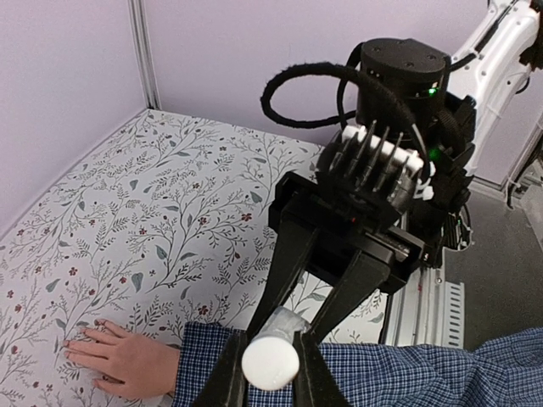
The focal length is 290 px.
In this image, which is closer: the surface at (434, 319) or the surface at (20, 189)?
the surface at (434, 319)

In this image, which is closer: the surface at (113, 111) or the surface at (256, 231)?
the surface at (256, 231)

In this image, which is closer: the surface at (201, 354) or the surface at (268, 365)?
the surface at (268, 365)

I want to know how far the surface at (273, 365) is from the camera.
2.8 inches

